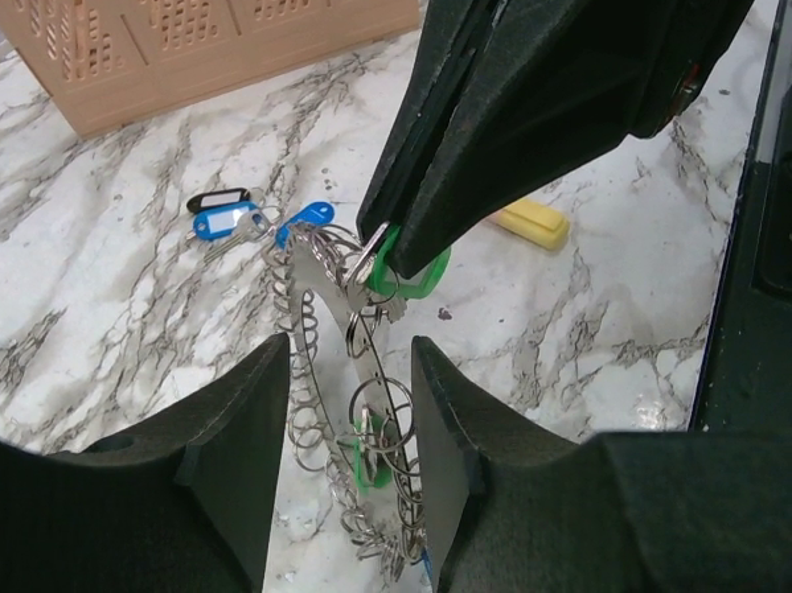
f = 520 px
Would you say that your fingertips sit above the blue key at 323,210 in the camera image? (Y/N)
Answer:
N
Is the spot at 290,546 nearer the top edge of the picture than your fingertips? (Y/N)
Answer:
N
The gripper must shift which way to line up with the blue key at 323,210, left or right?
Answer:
left
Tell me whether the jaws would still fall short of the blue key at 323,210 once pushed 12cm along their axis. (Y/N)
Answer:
Y
